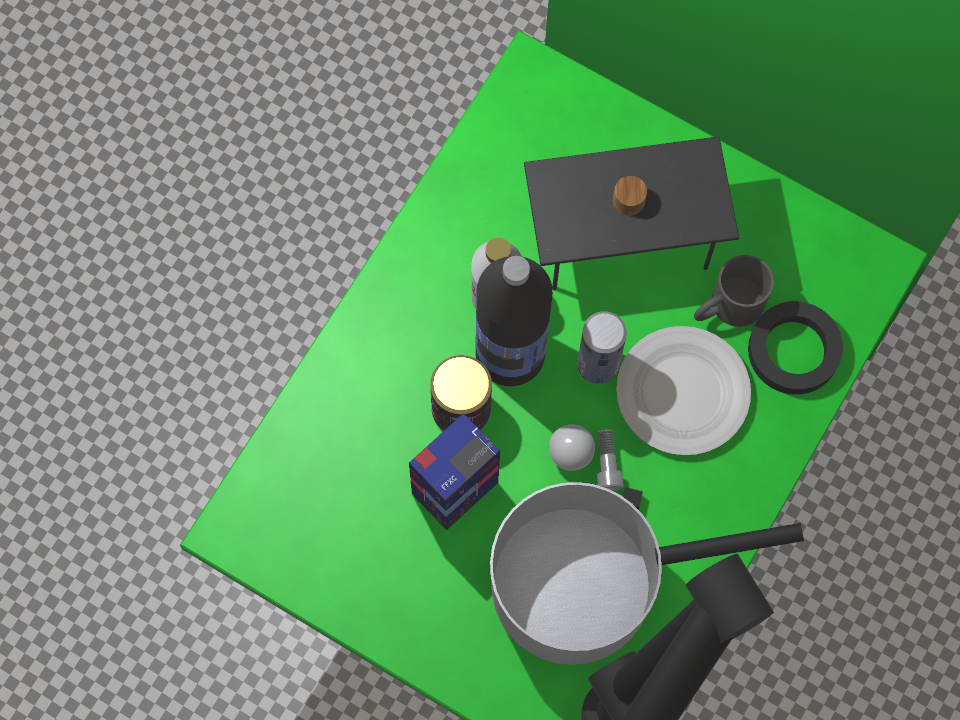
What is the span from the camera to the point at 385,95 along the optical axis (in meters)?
3.530

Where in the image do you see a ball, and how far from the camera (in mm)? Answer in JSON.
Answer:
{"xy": [571, 447], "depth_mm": 2547}

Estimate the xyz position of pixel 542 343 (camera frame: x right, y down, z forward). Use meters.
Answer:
(0.075, -0.020, 2.523)

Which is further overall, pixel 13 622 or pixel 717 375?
pixel 13 622

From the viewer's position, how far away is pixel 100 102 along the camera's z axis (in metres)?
3.522

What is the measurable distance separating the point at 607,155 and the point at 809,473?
947mm

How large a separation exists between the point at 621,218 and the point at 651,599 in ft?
1.520

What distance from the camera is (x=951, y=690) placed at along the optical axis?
10.613ft

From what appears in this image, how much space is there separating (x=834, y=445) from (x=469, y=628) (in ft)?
3.338

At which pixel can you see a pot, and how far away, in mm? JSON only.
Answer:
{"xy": [589, 569], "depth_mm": 2555}

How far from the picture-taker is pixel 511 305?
2383 mm

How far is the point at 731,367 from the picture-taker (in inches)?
103.37

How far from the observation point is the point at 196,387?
3373 mm

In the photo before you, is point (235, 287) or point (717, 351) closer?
point (717, 351)

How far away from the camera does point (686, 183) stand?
8.426 ft

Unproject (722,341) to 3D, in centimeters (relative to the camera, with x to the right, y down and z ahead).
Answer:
(30.4, -2.3, 263.3)

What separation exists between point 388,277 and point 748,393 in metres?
0.478

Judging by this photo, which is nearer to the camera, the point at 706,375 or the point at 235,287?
the point at 706,375

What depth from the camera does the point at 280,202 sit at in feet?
11.385
